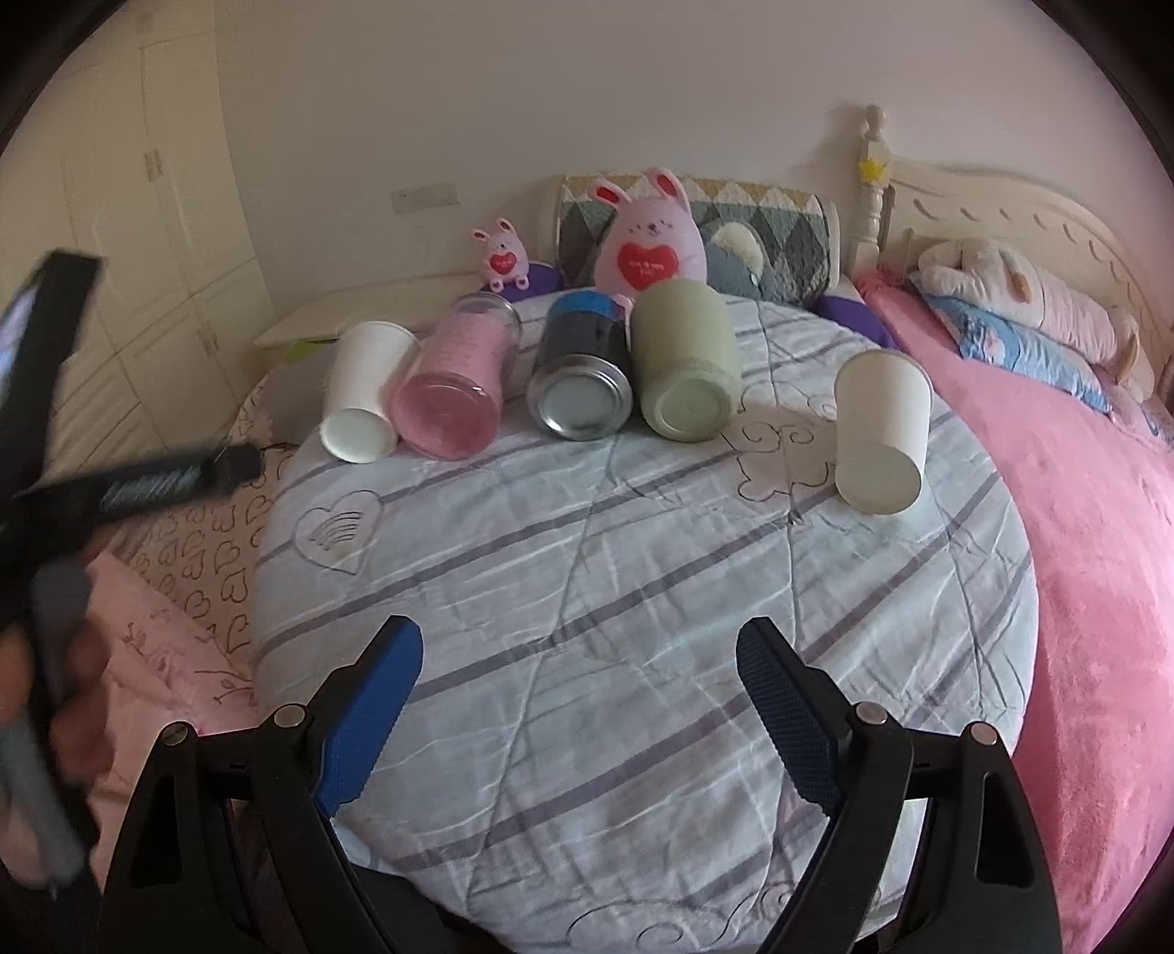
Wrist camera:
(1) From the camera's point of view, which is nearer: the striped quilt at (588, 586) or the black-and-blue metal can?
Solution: the striped quilt
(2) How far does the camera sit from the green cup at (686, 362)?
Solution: 240 millimeters
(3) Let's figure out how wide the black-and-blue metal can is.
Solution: 58 millimeters
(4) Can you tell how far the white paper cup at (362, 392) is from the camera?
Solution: 254 millimeters
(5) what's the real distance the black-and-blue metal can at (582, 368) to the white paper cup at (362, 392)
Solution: 137 millimeters
